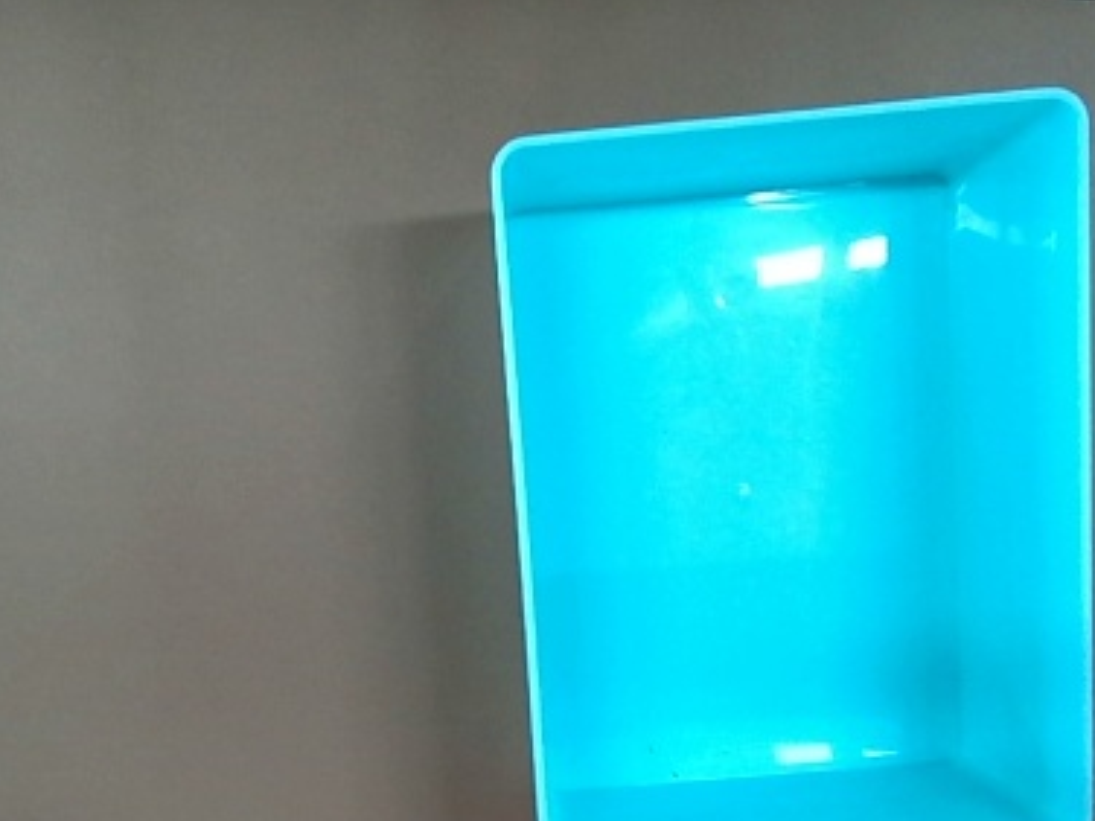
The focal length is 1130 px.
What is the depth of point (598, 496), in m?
0.58
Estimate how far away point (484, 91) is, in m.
0.55
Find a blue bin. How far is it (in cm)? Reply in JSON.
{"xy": [802, 330], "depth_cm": 56.3}
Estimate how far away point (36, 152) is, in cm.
56.1
